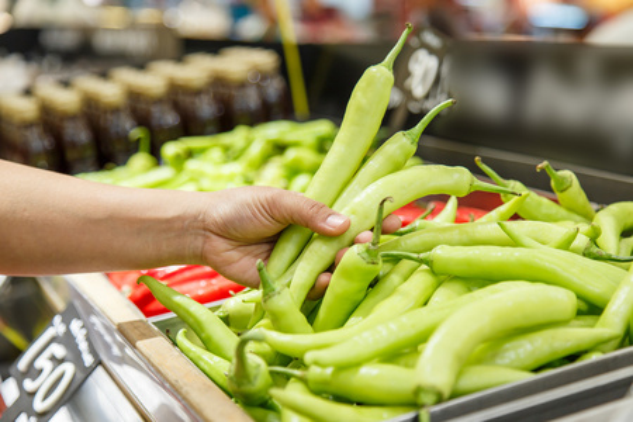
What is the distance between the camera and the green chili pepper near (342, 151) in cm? 80.5 cm
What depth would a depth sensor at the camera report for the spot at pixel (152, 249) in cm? 83.8 cm
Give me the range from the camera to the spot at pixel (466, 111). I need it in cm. 116.5 cm
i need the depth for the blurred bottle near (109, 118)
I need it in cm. 138.3 cm
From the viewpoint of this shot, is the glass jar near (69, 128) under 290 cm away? Yes
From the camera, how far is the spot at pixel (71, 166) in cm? 134.9 cm
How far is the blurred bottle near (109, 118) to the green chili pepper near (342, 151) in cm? 66.0 cm
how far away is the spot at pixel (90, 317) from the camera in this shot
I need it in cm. 85.2 cm
